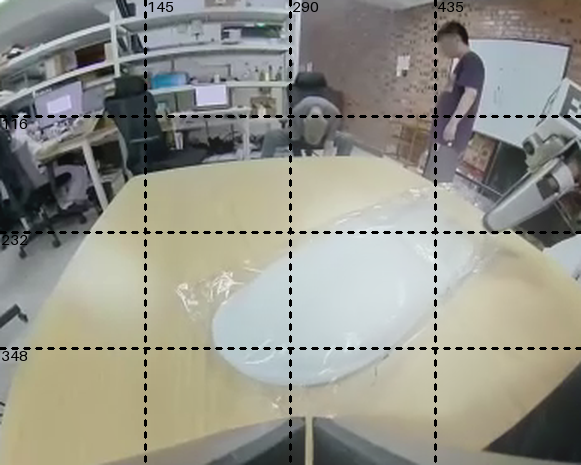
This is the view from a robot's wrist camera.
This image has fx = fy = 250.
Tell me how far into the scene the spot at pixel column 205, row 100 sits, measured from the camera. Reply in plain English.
It's 254.5 centimetres away.
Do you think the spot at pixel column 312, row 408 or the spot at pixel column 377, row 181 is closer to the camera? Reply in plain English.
The spot at pixel column 312, row 408, I think.
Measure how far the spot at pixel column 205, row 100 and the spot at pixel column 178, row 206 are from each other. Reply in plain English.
Estimated: 266.8 centimetres.
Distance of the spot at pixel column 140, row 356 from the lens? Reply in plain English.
14.0 centimetres, roughly.
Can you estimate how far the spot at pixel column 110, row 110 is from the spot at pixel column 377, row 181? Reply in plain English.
They're about 208.0 centimetres apart.
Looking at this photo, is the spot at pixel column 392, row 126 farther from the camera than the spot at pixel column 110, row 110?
Yes.
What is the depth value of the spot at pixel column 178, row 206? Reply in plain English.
Roughly 35.8 centimetres.
